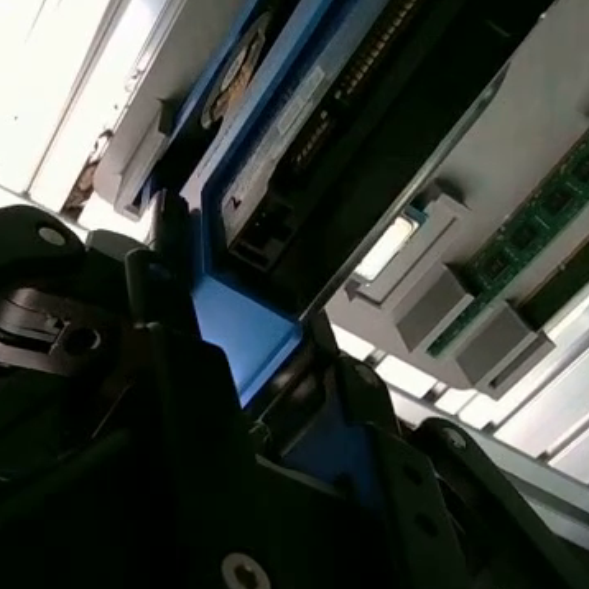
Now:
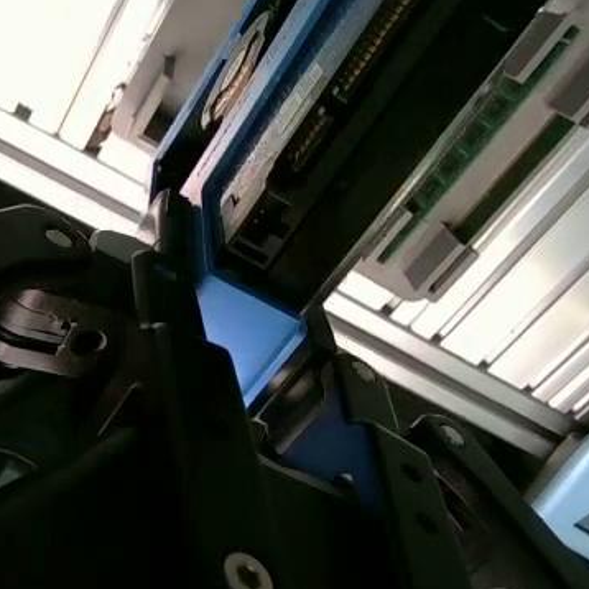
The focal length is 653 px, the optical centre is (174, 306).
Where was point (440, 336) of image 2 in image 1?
[493, 425]
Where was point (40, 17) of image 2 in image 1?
[1, 49]
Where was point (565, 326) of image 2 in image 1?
out of view
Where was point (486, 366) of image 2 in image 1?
[546, 458]
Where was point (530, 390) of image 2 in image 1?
out of view
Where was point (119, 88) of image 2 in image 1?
[104, 136]
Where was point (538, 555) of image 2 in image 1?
on the gripper
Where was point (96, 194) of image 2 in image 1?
hidden
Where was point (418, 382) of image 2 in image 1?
hidden
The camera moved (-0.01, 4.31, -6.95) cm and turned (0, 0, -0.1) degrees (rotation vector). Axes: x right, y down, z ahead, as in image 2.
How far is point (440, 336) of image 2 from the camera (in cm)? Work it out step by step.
Match in image 1: (493, 425)
Lens distortion: small
With the camera's turn undone = (493, 425) rotated by (0, 0, 0.1) degrees = (493, 426)
Shift in y = 426 - 336 = 90 px
Pixels from centre = 426 - 306 = 120 px
Depth = (focal length · move down - pixels from centre · move ahead) / shift = (653 · 4.31 - 120 · (-6.95)) / 90 = (2814.43 - (-834)) / 90 = 3648.43 / 90 = 40.5 cm
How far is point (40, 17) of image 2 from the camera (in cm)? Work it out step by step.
Match in image 1: (1, 49)
Lens distortion: small
With the camera's turn undone = (1, 49) rotated by (0, 0, 0.1) degrees = (1, 49)
Shift in x = 1 - 40 = -39 px
Pixels from centre = 1 - 174 = -173 px
Depth = (focal length · move right - pixels from centre · move ahead) / shift = (653 · (-0.01) - (-173) · (-6.95)) / (-39) = (-6.53 - 1202.35) / (-39) = -1208.88 / (-39) = 31.0 cm
